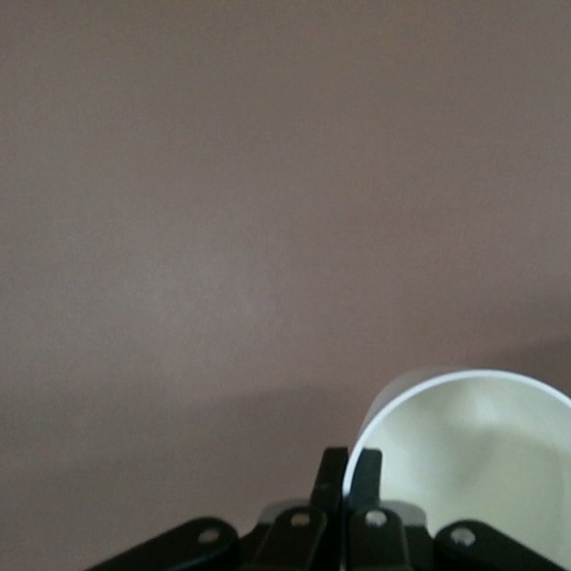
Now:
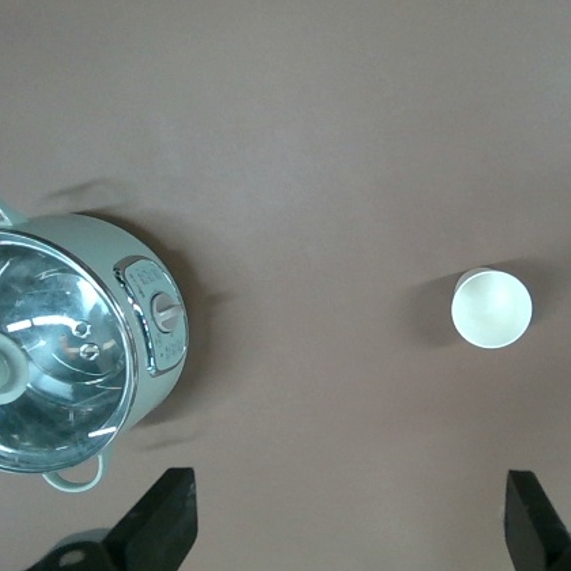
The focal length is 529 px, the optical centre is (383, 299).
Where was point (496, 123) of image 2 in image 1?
[401, 248]
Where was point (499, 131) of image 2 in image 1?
[404, 261]
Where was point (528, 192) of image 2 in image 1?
[446, 363]
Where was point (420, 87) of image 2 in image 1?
[284, 181]
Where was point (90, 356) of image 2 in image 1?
out of view
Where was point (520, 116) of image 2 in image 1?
[438, 241]
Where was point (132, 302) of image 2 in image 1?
out of view
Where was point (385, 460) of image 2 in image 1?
out of view
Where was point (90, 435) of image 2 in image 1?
out of view
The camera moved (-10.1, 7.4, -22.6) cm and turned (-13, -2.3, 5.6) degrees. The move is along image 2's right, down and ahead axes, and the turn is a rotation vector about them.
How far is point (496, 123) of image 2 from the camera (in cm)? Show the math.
In image 1: (401, 248)
Lens distortion: small
With the camera's turn undone = (401, 248) rotated by (13, 2.3, -5.6) degrees = (412, 119)
Disparity in x = 412 − 496 = -84 px
Pixels from centre = 412 − 383 = 29 px
Depth = (focal length × move right − pixels from centre × move ahead) / disparity = (529 × (-10.1) − 29 × (-22.6)) / (-84) = (-5342.9 − (-655.4)) / (-84) = -4687.5 / (-84) = 55.8 cm
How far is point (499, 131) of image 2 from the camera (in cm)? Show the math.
In image 1: (404, 261)
Lens distortion: small
With the camera's turn undone = (404, 261) rotated by (13, 2.3, -5.6) degrees = (417, 133)
Disparity in x = 417 − 499 = -82 px
Pixels from centre = 417 − 383 = 34 px
Depth = (focal length × move right − pixels from centre × move ahead) / disparity = (529 × (-10.1) − 34 × (-22.6)) / (-82) = (-5342.9 − (-768.4)) / (-82) = -4574.5 / (-82) = 55.8 cm
